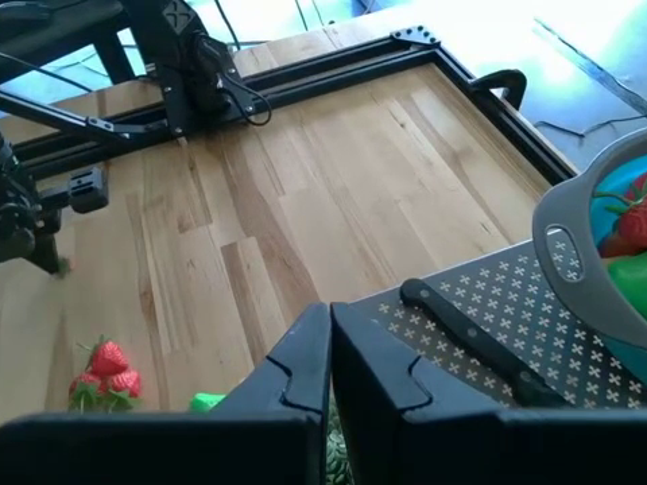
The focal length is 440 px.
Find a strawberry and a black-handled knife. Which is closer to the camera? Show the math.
Strawberry: at (109, 363), depth ≈ 42.6 cm
Black-handled knife: at (534, 395), depth ≈ 26.0 cm
Comparison: 26.0 < 42.6
Closer: black-handled knife
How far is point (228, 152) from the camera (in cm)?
62.2
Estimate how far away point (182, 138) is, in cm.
64.1
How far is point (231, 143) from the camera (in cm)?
63.3
